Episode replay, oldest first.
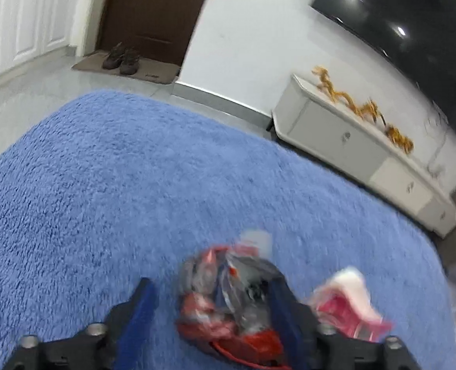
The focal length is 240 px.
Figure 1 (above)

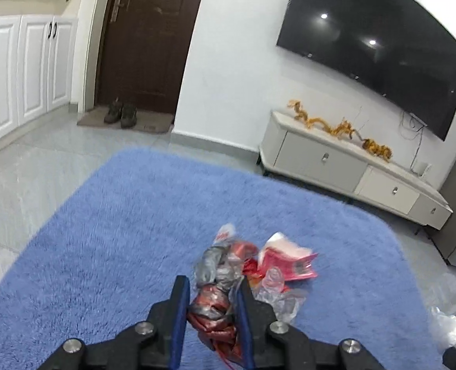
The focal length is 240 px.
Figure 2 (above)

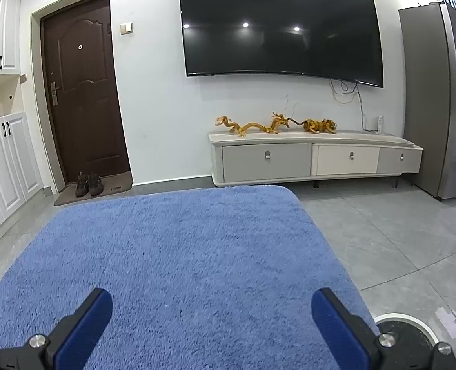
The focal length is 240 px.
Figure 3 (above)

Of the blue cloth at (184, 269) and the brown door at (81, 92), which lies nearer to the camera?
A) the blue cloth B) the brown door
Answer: A
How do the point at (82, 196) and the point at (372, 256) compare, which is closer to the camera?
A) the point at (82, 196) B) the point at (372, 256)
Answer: B
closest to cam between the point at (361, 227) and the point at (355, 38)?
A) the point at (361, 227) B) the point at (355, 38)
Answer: A
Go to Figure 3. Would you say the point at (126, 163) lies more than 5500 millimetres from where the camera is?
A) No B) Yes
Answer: A
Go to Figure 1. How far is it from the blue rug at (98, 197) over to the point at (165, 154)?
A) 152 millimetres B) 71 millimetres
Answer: B
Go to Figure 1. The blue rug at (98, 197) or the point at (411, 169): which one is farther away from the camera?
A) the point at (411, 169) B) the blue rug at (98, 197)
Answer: A
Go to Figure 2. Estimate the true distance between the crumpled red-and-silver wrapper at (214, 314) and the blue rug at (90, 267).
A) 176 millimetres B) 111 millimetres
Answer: A
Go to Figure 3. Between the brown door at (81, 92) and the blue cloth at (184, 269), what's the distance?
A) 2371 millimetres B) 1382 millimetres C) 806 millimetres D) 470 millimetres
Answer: A
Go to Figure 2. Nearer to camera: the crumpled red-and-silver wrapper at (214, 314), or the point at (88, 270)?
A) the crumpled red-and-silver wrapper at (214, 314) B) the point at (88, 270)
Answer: A
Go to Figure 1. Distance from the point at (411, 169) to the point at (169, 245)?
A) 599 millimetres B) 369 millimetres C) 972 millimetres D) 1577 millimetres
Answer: D
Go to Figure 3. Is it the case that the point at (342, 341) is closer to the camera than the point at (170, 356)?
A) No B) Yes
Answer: B
